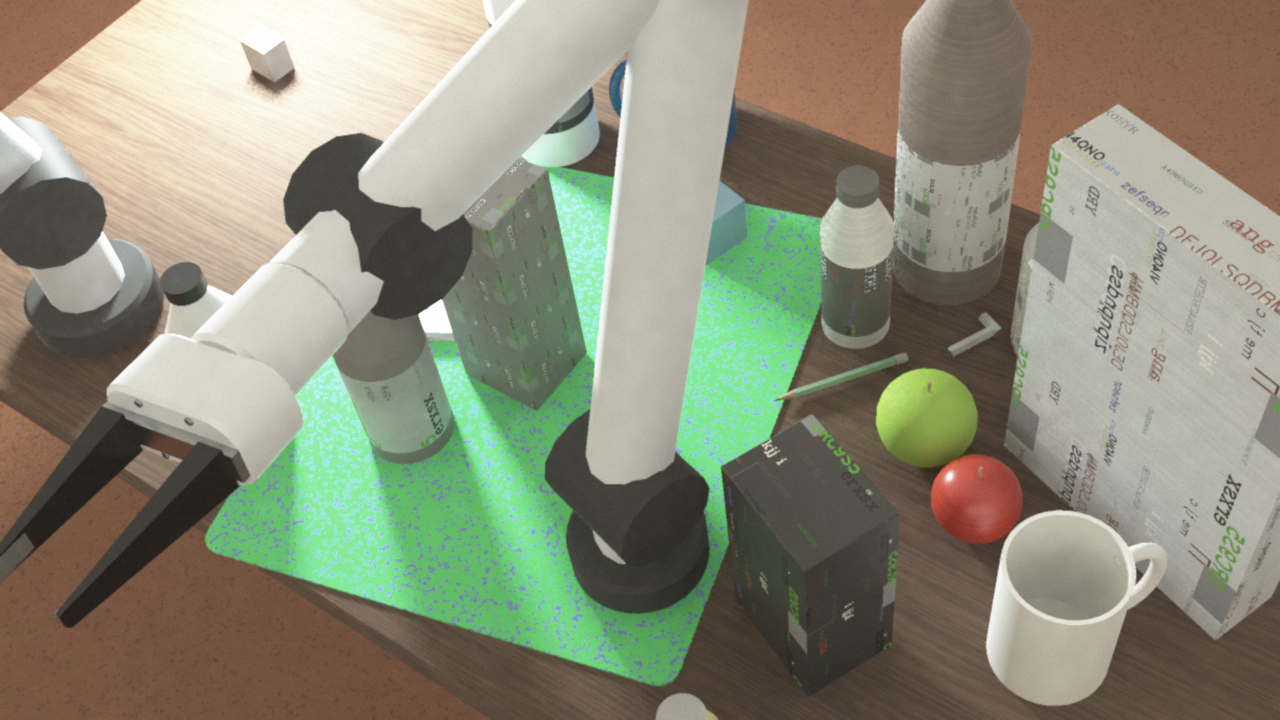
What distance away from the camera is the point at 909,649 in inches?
39.27

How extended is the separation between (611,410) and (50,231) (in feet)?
1.66

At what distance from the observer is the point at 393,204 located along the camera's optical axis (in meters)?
0.81

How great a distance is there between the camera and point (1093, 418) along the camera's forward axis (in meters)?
0.96

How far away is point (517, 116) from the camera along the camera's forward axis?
0.77m

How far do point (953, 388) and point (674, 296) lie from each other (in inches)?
11.58

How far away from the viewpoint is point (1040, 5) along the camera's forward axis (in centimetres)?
231.8

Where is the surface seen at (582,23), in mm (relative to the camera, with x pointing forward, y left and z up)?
(727, 28, 166)

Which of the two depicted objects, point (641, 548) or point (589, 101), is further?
point (589, 101)

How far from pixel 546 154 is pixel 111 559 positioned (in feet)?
2.28

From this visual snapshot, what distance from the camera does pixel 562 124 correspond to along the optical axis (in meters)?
1.28

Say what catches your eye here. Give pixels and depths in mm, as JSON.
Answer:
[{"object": "pencil", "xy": [845, 376], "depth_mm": 1132}, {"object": "block", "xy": [267, 53], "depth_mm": 1405}]

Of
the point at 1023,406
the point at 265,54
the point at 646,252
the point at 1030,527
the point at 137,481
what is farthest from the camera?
the point at 265,54

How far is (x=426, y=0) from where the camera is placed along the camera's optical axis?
4.872ft

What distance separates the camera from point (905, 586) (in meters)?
1.03

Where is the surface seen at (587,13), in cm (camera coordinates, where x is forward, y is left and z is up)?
(72.4, 2.6, 17.0)

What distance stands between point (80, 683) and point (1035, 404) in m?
1.24

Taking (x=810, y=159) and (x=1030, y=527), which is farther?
(x=810, y=159)
